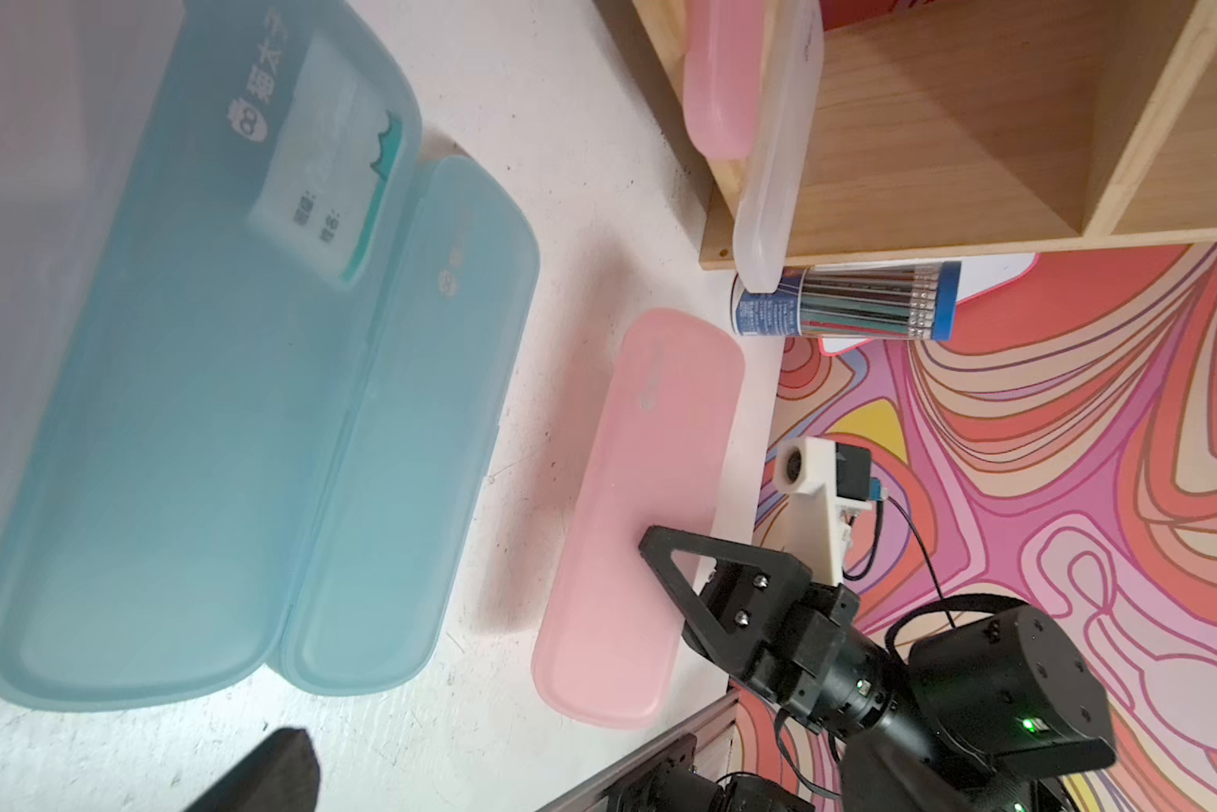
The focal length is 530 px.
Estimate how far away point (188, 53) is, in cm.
14.8
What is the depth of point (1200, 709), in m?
0.56
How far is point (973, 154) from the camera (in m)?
0.38
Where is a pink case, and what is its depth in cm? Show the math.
Position in the image: (613, 623)
Endpoints: (586, 721), (696, 319)
Size in pixels = sqrt((696 - 586)^2 + (721 - 319)^2) = 417 px
Actual size ≈ 21.9 cm
Depth = focal length * actual size / size in pixels = 530 * 21.9 / 417 = 27.8 cm
